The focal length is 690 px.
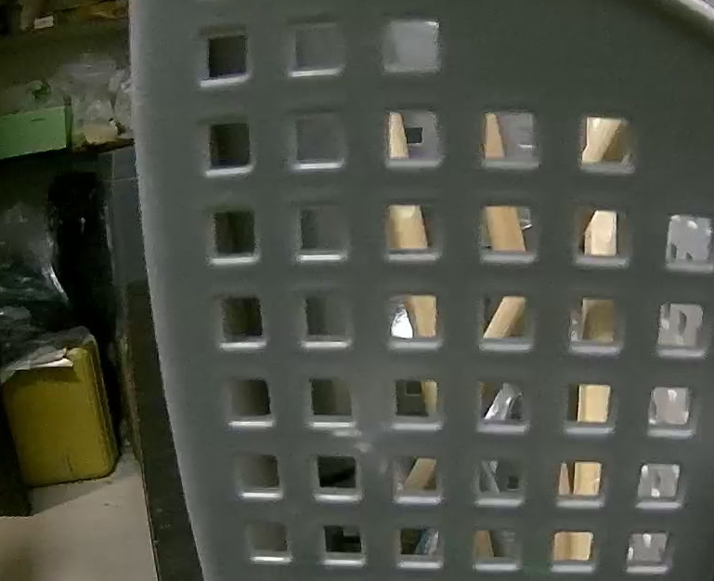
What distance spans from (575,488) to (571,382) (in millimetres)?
14

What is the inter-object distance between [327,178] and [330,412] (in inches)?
1.00

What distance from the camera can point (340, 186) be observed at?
0.069 m

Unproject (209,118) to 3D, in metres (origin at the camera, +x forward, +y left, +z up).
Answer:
(0.069, 0.015, 0.018)

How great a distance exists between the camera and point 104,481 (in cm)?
158.1

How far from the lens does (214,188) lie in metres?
0.071

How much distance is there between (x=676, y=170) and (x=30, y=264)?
1.747 m

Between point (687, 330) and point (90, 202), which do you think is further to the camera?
point (90, 202)

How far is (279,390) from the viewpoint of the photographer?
7.5cm

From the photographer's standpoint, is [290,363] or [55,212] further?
[55,212]

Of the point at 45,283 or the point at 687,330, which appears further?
the point at 45,283

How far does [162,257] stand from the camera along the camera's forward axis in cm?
7.4

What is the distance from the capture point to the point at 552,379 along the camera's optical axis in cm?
6.9

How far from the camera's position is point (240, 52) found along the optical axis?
6.9cm

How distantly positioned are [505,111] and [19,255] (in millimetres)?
1746

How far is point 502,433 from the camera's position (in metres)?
0.072

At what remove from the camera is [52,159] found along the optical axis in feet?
5.822

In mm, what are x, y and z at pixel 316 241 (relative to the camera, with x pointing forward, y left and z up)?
(73, 4, 5)

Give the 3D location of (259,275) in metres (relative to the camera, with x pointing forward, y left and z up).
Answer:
(0.072, 0.010, 0.002)

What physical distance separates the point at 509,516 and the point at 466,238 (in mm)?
32
